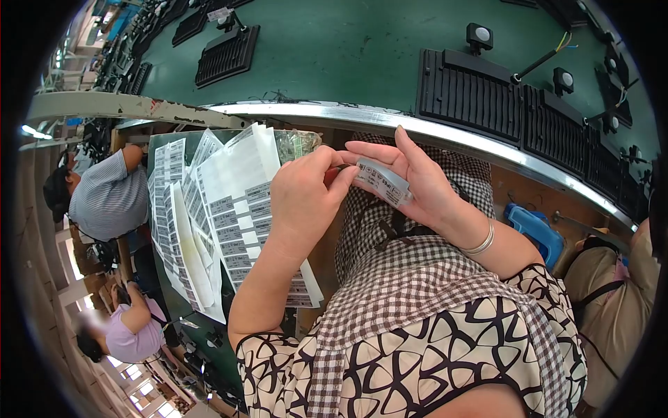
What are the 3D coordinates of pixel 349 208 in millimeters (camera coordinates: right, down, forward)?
(19, -1, 496)

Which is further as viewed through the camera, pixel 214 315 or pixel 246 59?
pixel 214 315

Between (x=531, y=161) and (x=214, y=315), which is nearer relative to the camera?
(x=531, y=161)

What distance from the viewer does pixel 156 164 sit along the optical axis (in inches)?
17.09

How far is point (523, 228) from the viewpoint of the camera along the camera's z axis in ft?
2.23

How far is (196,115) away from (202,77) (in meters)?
0.19

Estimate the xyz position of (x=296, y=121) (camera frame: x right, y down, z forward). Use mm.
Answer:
(-101, -199, 447)

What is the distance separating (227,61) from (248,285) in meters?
0.45

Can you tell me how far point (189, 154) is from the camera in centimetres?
37.9

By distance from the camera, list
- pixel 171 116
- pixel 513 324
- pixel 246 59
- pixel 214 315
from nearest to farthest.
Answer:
pixel 513 324 → pixel 171 116 → pixel 246 59 → pixel 214 315

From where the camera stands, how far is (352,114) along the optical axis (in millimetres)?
307

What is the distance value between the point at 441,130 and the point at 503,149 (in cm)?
10.9

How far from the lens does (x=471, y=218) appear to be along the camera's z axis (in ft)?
0.71

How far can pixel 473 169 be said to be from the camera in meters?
0.49

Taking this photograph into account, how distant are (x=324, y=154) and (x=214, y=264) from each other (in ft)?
1.21

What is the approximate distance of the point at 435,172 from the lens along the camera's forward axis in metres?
0.21

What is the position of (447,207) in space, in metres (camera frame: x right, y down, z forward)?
(0.116, -0.002, 0.213)

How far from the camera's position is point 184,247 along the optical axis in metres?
0.40

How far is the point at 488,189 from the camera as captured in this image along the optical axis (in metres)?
0.47

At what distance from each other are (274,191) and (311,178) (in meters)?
0.05

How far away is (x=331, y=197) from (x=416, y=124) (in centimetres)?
17.6

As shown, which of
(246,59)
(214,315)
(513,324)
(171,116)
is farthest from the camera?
(214,315)

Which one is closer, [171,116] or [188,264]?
[171,116]
